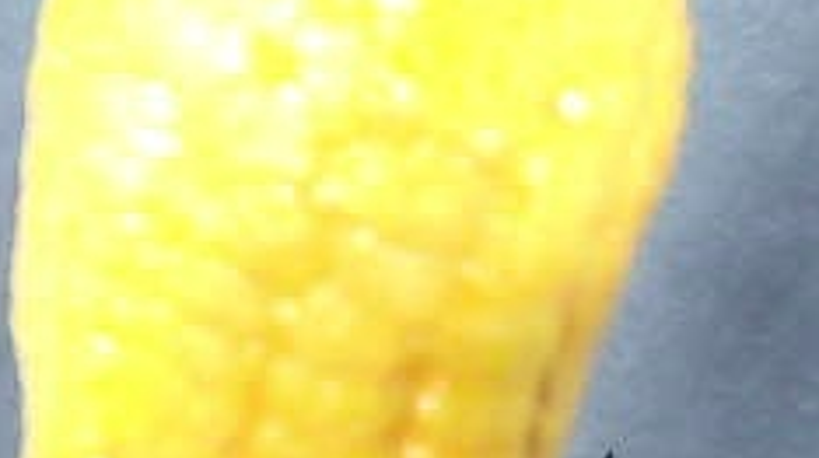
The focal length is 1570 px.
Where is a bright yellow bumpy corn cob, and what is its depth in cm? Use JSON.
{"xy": [358, 78], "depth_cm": 8.7}
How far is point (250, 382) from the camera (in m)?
0.092
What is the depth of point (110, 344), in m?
0.094
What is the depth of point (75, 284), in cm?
9.5
